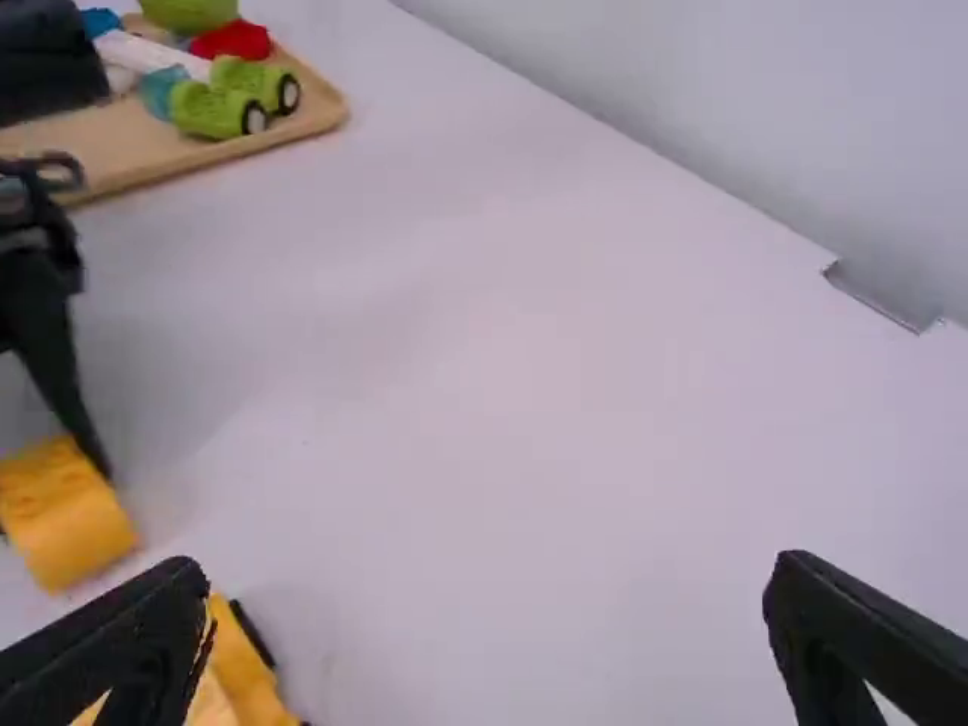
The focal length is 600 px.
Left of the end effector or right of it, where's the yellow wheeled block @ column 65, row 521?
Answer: left
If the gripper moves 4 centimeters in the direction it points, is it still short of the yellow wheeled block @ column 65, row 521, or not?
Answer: yes
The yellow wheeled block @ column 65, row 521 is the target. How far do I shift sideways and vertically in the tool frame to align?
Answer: 15.1 centimeters to the left; 6.7 centimeters down
